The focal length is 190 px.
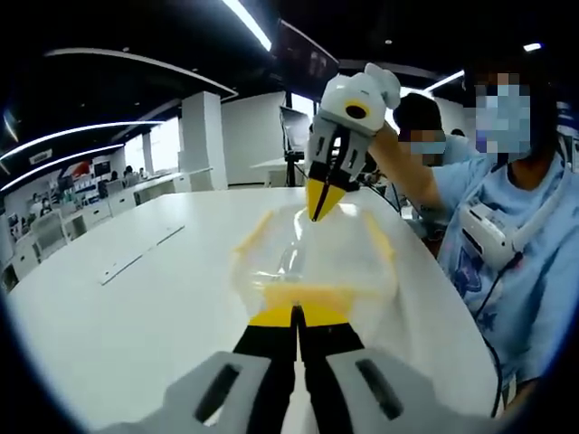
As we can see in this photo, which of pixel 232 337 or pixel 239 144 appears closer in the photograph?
pixel 232 337

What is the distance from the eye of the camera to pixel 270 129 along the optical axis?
442.5cm

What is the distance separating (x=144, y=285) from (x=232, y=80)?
457.4 cm

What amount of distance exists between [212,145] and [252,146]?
3.608ft

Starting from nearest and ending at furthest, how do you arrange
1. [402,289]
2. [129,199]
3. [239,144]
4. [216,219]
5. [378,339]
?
[378,339], [402,289], [216,219], [129,199], [239,144]

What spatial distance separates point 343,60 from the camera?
285.6 cm

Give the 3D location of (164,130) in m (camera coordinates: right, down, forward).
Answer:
(-4.082, -2.680, 4.544)

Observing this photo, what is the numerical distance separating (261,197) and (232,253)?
0.40m

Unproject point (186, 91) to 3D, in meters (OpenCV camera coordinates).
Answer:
(-2.457, -2.846, 3.177)

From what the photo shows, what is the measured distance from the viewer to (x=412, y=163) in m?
0.32

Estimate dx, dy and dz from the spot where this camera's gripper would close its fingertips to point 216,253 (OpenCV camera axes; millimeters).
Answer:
(-139, 19, 201)

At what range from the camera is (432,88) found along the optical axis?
9.244 ft

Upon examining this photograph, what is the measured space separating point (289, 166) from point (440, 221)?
2.579 feet

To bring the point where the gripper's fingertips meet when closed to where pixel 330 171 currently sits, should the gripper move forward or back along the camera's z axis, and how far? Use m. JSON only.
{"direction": "forward", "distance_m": 0.104}

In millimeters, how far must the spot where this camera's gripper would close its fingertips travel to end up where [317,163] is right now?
149

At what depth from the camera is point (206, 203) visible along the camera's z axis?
2.227 feet

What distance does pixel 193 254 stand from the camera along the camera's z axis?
0.32 m

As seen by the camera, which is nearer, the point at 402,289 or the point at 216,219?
the point at 402,289

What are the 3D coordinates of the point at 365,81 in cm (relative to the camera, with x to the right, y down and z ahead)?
(7.5, -13.9, 15.1)

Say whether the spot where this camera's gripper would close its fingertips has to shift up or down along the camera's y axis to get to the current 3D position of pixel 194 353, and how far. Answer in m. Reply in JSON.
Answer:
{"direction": "down", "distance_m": 0.086}

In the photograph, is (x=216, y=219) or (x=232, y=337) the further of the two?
(x=216, y=219)

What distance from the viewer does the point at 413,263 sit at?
24.9 cm

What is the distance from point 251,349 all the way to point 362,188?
763 mm

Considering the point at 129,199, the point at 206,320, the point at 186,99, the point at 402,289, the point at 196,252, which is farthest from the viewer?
the point at 186,99

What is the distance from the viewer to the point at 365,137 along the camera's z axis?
0.714 feet

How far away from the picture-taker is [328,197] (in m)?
0.22

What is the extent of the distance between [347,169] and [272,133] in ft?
15.48
